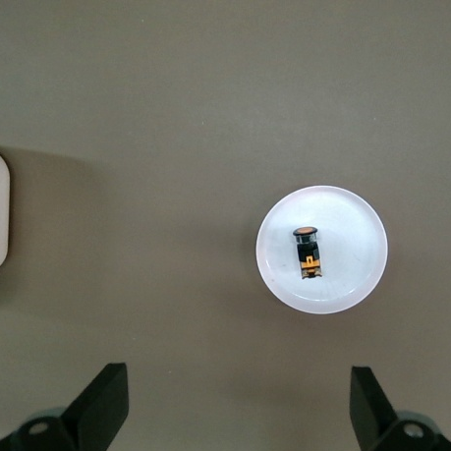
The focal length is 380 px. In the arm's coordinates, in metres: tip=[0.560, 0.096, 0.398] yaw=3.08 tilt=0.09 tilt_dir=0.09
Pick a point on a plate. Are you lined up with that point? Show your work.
Plate: pixel (354, 237)
Where the gripper would land: (280, 244)
Error right in the picture: about 0.105 m
Error up in the picture: about 0.010 m
Picture right, in the arm's axes = (cos(yaw), sin(yaw)) = (cos(3.08), sin(3.08)) = (-0.998, 0.062)
Picture up, in the arm's axes = (-sin(yaw), cos(yaw)) = (-0.062, -0.998)
Move = error right * picture right + error up * picture up = 0.105 * (-0.998, 0.062) + 0.010 * (-0.062, -0.998) = (-0.105, -0.003) m
Target = tip + move = (0.560, 0.096) + (-0.105, -0.003) = (0.455, 0.093) m
Distance to move = sqrt((-0.105)^2 + (-0.003)^2) = 0.105 m
Lined up (within 0.02 m)? 0.105 >= 0.02, so no
